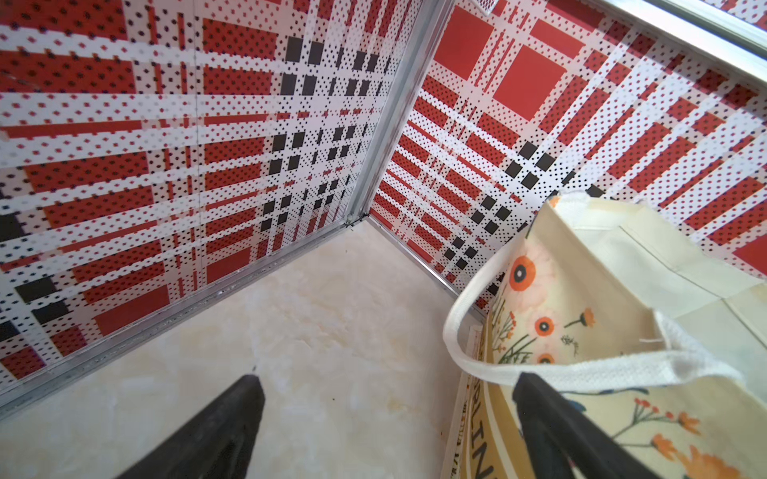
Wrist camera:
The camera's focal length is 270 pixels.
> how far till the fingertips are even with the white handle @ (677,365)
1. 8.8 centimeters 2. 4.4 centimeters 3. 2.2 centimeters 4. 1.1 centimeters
3
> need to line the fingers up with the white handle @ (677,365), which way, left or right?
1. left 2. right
2
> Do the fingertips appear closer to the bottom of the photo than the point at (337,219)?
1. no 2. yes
2
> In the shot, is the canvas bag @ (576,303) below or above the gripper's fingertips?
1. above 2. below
1
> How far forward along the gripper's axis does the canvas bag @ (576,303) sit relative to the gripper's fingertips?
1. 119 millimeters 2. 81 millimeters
2
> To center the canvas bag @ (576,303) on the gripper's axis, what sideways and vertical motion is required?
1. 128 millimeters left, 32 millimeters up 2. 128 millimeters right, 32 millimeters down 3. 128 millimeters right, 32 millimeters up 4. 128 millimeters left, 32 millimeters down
2
